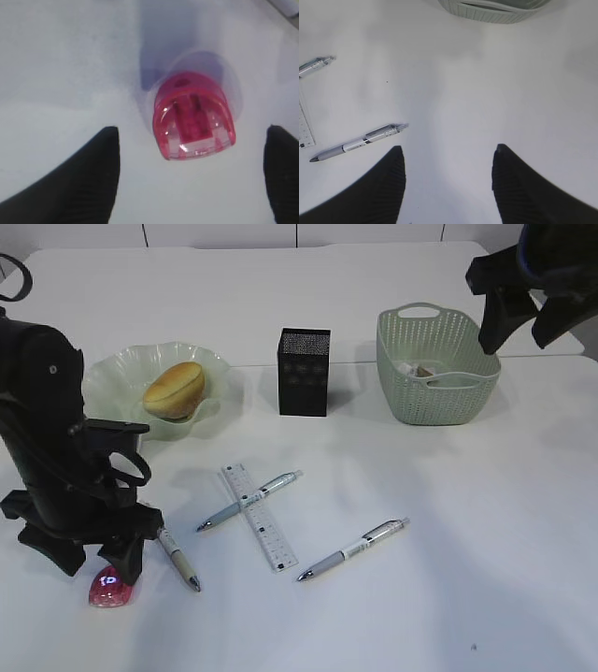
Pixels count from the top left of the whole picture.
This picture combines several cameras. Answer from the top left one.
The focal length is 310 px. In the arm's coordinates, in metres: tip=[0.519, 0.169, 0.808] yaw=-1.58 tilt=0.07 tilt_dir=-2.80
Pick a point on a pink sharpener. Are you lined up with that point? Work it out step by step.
Pink sharpener: at (193, 116)
Going straight down, the gripper lands at: (191, 120)
Offset right in the picture ≈ 0.001 m
Offset up in the picture ≈ 0.002 m
Picture right, in the arm's axes = (cos(yaw), sin(yaw)) = (cos(-1.58), sin(-1.58)) = (-0.009, -1.000)
Picture up, in the arm's axes = (-sin(yaw), cos(yaw)) = (1.000, -0.009)
Move = offset right × picture right + offset up × picture up = 0.001 × (-0.009, -1.000) + 0.002 × (1.000, -0.009) = (0.002, -0.001) m
Target = tip + move = (0.519, 0.169) + (0.002, -0.001) = (0.521, 0.168) m
Length of the move = √(0.002² + (-0.001)²) = 0.002 m
Lined up (within 0.02 m)? 0.002 < 0.02, so yes
